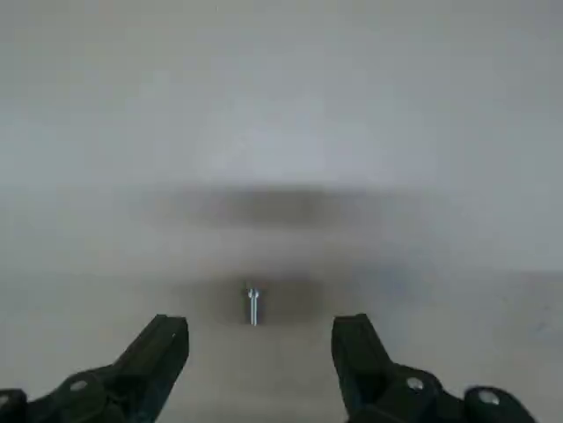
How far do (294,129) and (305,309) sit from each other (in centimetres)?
14.2

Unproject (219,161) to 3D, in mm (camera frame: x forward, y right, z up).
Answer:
(261, -50, 41)

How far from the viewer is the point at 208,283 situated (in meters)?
0.271

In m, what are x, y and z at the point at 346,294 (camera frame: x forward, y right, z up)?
(0.270, 0.049, -0.063)

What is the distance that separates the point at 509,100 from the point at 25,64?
1.201 ft

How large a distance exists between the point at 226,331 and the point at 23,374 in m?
0.176

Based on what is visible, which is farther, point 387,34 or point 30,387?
point 30,387

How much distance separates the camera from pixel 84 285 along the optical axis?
0.899ft

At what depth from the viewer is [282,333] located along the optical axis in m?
0.274

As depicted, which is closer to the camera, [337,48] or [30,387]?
[337,48]

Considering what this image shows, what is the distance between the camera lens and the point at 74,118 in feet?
0.853

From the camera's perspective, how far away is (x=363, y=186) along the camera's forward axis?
10.27 inches

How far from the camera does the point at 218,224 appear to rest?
0.873 ft

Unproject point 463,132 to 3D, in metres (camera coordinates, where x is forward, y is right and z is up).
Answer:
(0.255, 0.135, 0.062)

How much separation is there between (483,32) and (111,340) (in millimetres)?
375

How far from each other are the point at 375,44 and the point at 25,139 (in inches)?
10.90

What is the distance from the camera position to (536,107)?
252mm

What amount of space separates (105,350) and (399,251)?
0.253 m

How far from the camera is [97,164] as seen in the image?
263 millimetres

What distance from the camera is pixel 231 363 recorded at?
27.8cm
